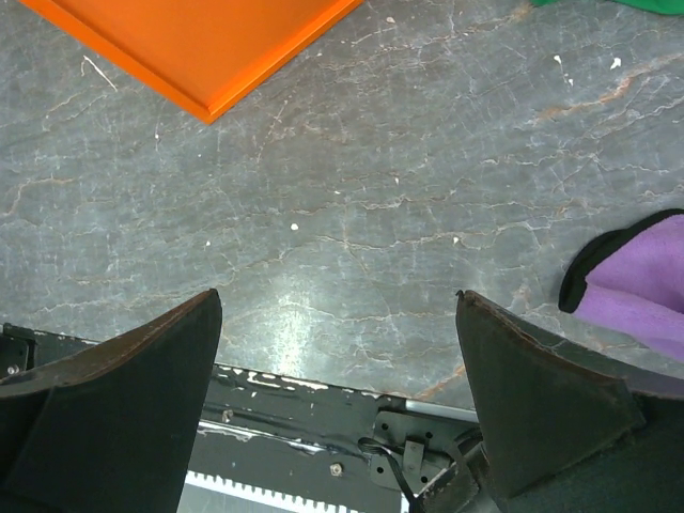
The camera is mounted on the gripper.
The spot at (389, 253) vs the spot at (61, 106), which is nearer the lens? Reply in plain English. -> The spot at (389, 253) is in front.
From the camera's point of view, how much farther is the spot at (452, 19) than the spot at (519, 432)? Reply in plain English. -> 29.8 cm, approximately.
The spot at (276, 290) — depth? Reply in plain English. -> Approximately 42.3 cm.
